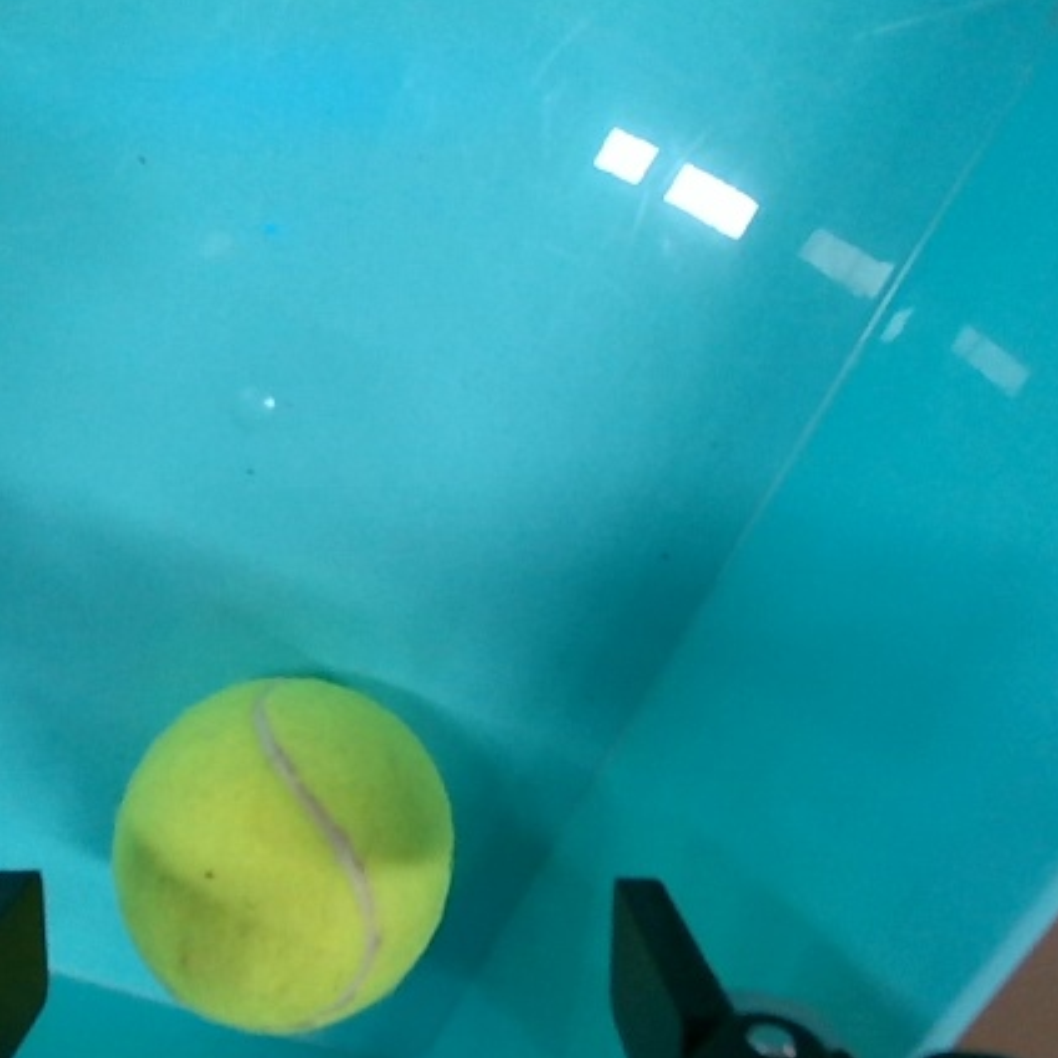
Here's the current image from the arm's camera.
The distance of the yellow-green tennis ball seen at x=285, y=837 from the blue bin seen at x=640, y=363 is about 112 millimeters.
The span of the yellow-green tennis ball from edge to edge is 63 millimeters.
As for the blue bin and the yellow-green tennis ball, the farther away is the blue bin.
